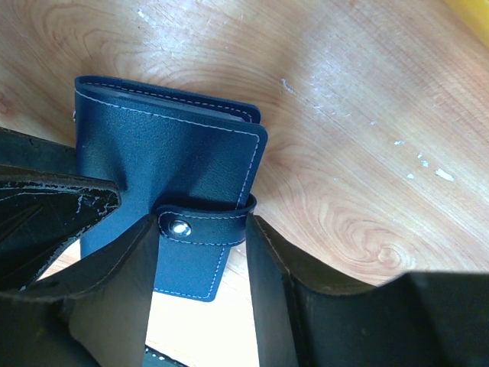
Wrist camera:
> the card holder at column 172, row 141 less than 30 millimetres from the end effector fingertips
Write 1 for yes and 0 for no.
0
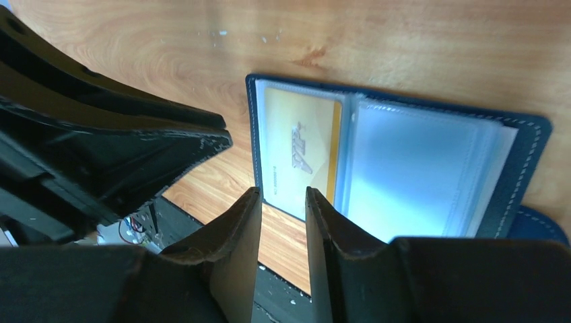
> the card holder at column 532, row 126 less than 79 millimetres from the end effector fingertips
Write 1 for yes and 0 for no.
0
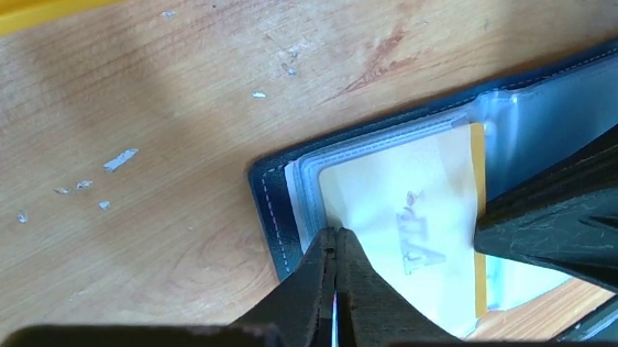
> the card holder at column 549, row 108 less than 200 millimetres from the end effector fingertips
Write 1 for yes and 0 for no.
1
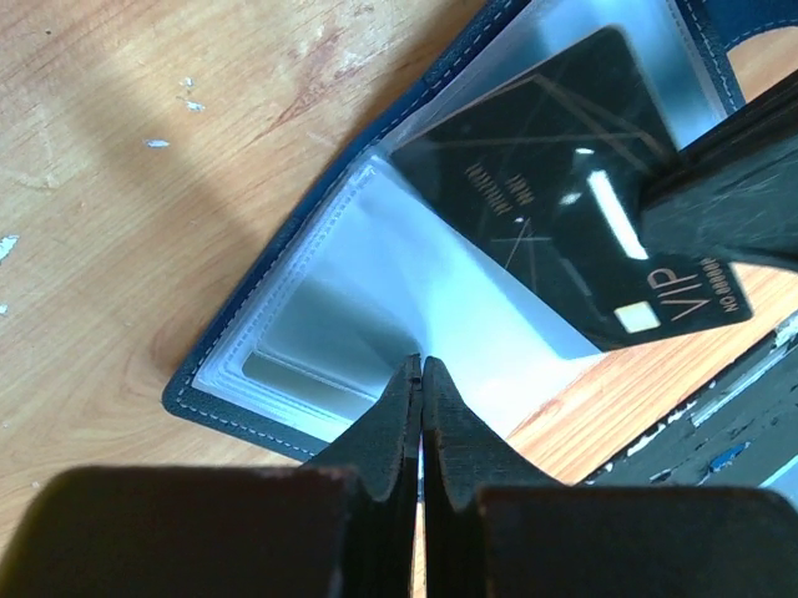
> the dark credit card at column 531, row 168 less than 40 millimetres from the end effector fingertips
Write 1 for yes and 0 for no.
0
